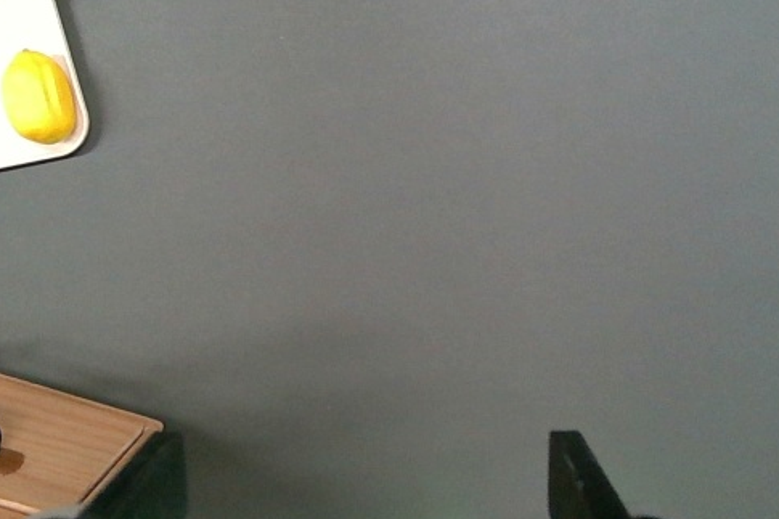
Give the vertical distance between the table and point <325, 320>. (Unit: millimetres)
0 mm
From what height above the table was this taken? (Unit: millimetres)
589 mm
